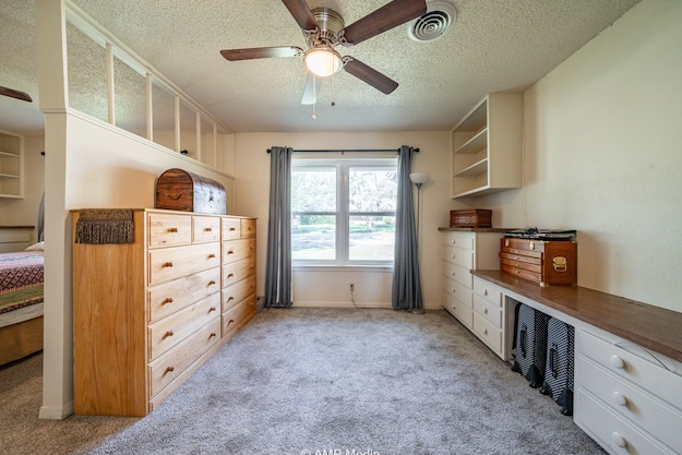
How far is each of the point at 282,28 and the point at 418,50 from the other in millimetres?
961

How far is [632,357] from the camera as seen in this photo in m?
1.01

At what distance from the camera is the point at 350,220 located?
3.42 meters

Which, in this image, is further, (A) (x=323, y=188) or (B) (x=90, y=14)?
(A) (x=323, y=188)

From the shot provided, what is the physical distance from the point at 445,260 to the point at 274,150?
2.69 meters

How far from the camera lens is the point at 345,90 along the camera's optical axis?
2.27m

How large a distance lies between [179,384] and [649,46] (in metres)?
3.52

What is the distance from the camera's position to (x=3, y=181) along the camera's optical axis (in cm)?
346

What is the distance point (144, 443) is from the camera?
4.00 feet

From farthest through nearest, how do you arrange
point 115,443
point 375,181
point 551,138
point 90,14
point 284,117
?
1. point 375,181
2. point 284,117
3. point 551,138
4. point 90,14
5. point 115,443

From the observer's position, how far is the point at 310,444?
3.98 feet

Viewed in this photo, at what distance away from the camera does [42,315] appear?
2.06m

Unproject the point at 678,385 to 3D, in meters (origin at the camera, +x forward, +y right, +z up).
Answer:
(0.86, 1.20, -0.57)

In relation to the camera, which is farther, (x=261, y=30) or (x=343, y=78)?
(x=343, y=78)

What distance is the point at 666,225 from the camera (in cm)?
127

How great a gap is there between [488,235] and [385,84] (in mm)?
1703

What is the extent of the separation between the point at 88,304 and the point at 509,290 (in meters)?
2.74

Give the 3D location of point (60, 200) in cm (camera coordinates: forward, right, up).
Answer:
(137, -160, 16)

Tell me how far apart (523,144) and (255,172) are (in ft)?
10.3

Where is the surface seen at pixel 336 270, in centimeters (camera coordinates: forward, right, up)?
(333, -6, -59)

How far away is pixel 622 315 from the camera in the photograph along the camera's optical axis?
1.18m

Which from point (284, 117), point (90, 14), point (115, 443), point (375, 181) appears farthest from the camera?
point (375, 181)

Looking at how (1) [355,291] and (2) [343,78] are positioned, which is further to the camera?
(1) [355,291]
